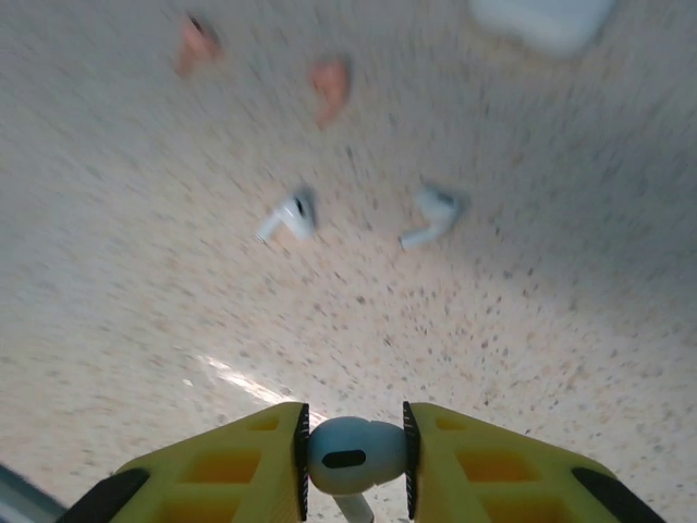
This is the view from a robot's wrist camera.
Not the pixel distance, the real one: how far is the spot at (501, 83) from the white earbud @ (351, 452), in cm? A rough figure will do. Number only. 18
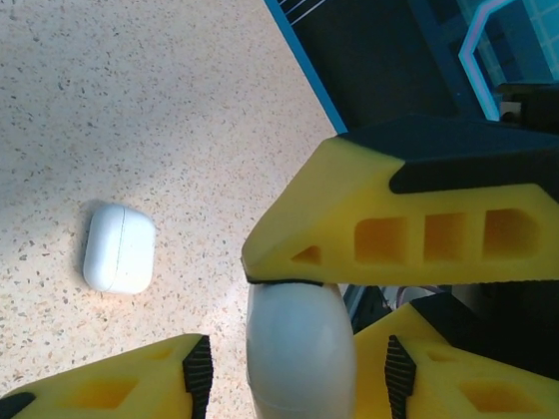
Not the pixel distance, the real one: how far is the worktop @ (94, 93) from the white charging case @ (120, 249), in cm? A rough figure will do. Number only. 13
